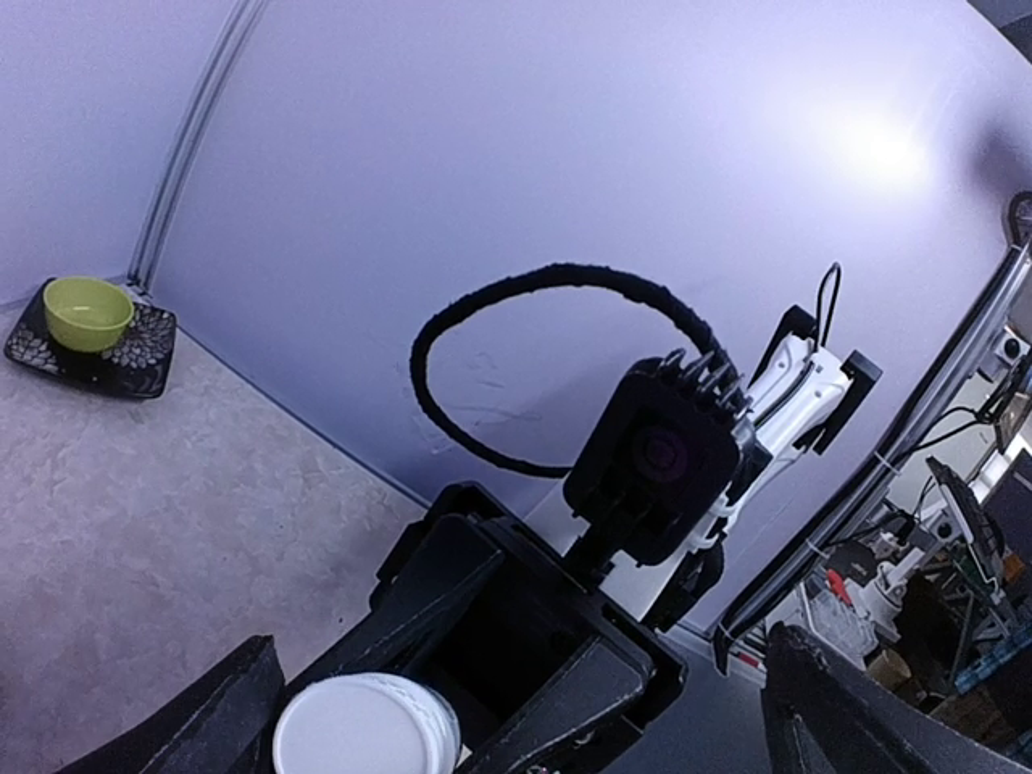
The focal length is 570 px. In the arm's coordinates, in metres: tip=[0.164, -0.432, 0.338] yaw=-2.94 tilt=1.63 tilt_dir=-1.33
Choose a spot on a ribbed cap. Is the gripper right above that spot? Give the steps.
Ribbed cap: pixel (363, 729)
Spot straight below the gripper: (465, 729)
Gap right in the image ≈ -0.022 m
Gap up in the image ≈ -0.014 m
Image right, in the arm's axes = (cos(yaw), sin(yaw)) = (cos(-2.94), sin(-2.94)) = (-0.980, -0.200)
Image up, in the arm's axes = (-sin(yaw), cos(yaw)) = (0.200, -0.980)
Move = gap right × image right + gap up × image up = -0.022 × (-0.980, -0.200) + (-0.014) × (0.200, -0.980) = (0.019, 0.018) m
Goal = tip + move = (0.164, -0.432) + (0.019, 0.018) = (0.183, -0.414) m
Length of the move = √(0.019² + 0.018²) = 0.026 m
Lined up (within 0.02 m)? 0.026 ≥ 0.02, so no
